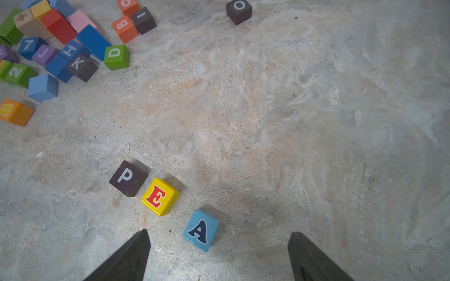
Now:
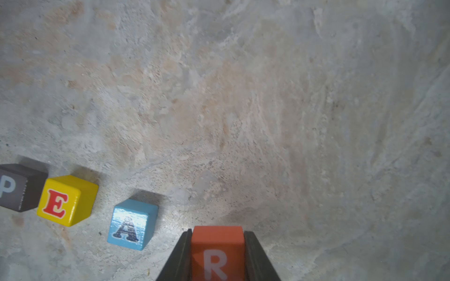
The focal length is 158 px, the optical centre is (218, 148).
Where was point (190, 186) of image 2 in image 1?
[248, 212]
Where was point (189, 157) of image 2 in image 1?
[251, 189]
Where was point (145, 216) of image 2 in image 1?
[216, 225]
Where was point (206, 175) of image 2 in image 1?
[262, 207]
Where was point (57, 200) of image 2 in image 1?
[157, 194]
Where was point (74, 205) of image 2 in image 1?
[167, 201]
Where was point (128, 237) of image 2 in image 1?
[199, 238]
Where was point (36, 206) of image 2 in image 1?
[135, 195]
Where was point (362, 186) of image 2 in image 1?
[399, 255]
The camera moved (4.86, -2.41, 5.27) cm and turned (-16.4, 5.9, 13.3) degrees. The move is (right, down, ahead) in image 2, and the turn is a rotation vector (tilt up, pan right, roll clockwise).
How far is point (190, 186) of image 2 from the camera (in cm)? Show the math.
Same point in image 1: (248, 212)
Lens distortion: small, but non-square pixels can throw off triangulation
Depth ≈ 14.2 cm
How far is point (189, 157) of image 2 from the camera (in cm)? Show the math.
Same point in image 1: (251, 189)
Lens distortion: small
Without the rotation = (251, 189) rotated by (16.4, -5.9, -13.3) degrees = (237, 137)
Parallax in x = 237 - 189 = 48 px
Pixels from centre = 237 - 218 = 19 px
Depth = (focal length · move right - pixels from centre · move ahead) / parallax = (158 · 4.86 - 19 · 5.27) / 48 = (767.88 - 100.13) / 48 = 667.75 / 48 = 13.9 cm
